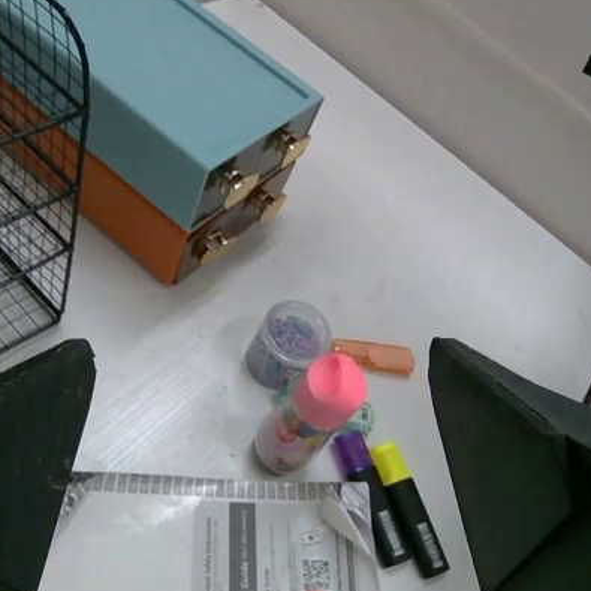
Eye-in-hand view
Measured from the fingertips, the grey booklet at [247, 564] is 29.9cm away.
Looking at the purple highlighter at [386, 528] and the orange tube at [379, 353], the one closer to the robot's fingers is the purple highlighter.
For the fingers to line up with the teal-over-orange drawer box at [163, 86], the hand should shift 8.3cm left.
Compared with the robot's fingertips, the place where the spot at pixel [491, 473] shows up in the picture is lower.
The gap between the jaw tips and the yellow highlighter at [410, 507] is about 36.6cm.
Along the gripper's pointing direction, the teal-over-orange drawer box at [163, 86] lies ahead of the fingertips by 32.5cm.
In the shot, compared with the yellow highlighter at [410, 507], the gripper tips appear higher.
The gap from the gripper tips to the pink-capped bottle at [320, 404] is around 23.1cm.
